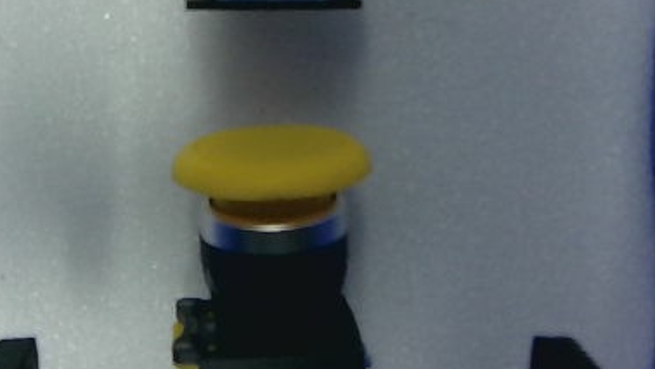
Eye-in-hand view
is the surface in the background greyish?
yes, it's grey
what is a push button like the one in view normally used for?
it's pressed by hand to switch a machine or circuit on or off.
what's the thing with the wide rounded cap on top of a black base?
a mushroom-head push button
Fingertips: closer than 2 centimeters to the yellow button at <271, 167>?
No
